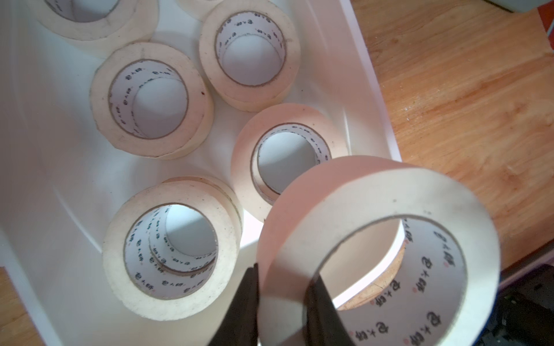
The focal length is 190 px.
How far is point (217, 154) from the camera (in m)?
0.25
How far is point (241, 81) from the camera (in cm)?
24.9
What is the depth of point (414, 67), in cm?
28.7
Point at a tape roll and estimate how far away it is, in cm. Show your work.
Position in the image: (145, 61)
Endpoints: (145, 156), (159, 43)
Span in the image = sqrt((159 - 145)^2 + (156 - 43)^2) = 114 px
Physical span ≈ 11.3 cm
Distance = focal length * physical span / span in the image = 190 * 11.3 / 114 = 18.8 cm
